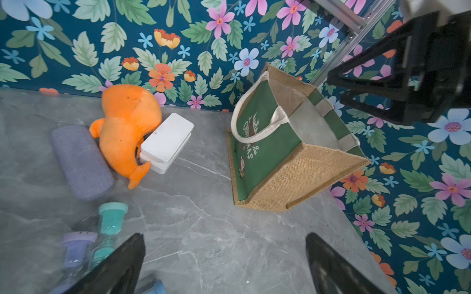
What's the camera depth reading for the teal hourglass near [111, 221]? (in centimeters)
27 cm

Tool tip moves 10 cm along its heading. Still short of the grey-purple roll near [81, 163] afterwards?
yes

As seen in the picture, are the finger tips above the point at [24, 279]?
yes

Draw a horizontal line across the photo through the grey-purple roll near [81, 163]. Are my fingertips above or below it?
below

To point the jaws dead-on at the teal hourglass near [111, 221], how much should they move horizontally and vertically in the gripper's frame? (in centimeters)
left: 19 cm, then down: 14 cm

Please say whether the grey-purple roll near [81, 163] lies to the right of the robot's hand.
no

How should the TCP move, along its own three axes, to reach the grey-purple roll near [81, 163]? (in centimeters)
left: 26 cm, then down: 7 cm, then forward: 19 cm

